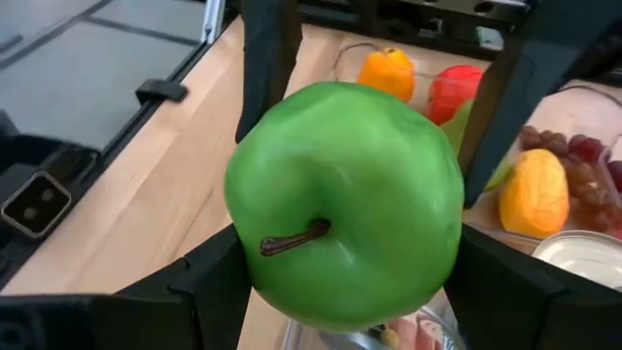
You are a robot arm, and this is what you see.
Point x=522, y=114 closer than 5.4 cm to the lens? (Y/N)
N
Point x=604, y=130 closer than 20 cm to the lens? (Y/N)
N
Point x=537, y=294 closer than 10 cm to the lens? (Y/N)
Y
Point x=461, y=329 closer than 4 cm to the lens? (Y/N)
N
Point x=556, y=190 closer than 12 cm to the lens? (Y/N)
N
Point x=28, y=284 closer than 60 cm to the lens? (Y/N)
Y
